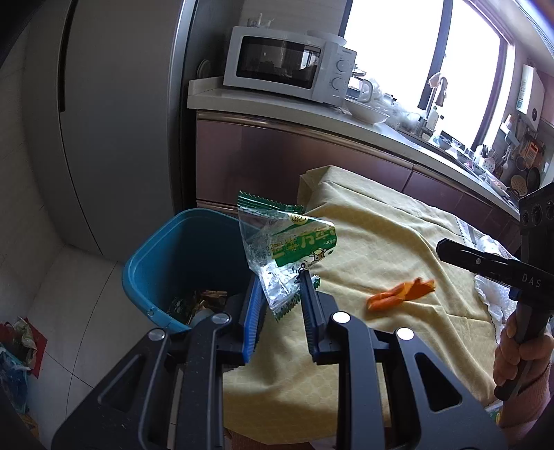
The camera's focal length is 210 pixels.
Query: Camera-to-small crumpled orange wrapper near (398,293) range?
Result: Approx. 7.7 in
Query: how far the small crumpled orange wrapper near (398,293) from the white microwave near (287,64)
Result: Approx. 29.0 in
Query: What distance separates the spot at pixel (133,179) from the camera?
Result: Approx. 21.6 in
Query: I want to know how far the blue plastic trash bin near (163,263) is from the camera.
Result: Approx. 12.0 in
Query: Between the spot at pixel (354,275) and the spot at pixel (460,193), which is further from where the shot was taken?
Result: The spot at pixel (460,193)
Query: What's the camera's distance to the white microwave near (287,64)?
Result: Approx. 22.9 in
Query: Depth to the spot at pixel (199,365), please.
Result: Approx. 2.1 in
Query: Can you measure the blue plastic trash bin near (163,263) to the spot at pixel (400,85)?
Result: Approx. 57.0 in
